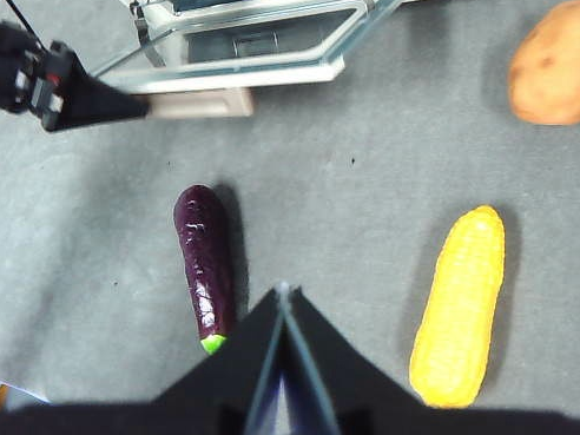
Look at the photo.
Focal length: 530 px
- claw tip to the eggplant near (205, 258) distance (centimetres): 33
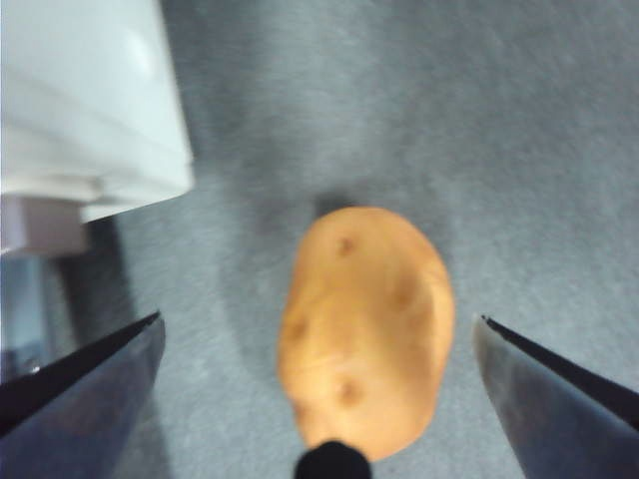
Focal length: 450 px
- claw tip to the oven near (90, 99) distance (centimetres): 9
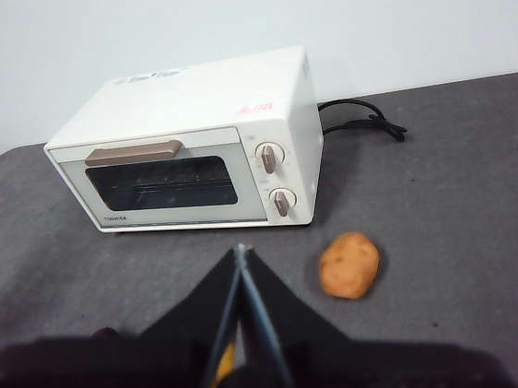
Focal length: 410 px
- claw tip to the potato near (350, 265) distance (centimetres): 37
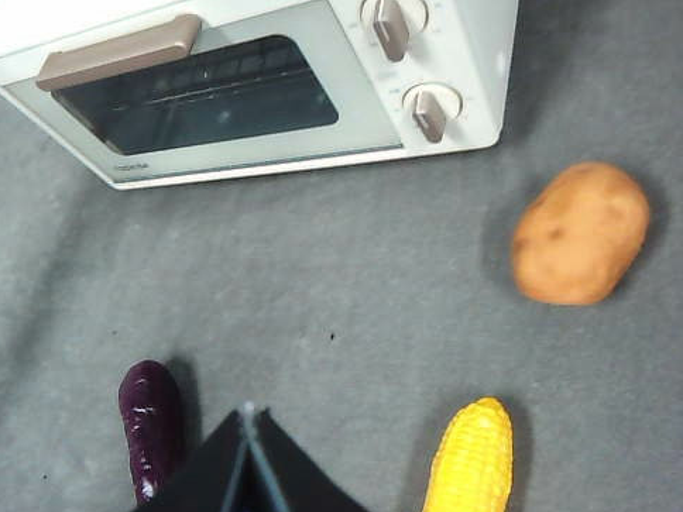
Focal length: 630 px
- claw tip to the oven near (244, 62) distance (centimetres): 35
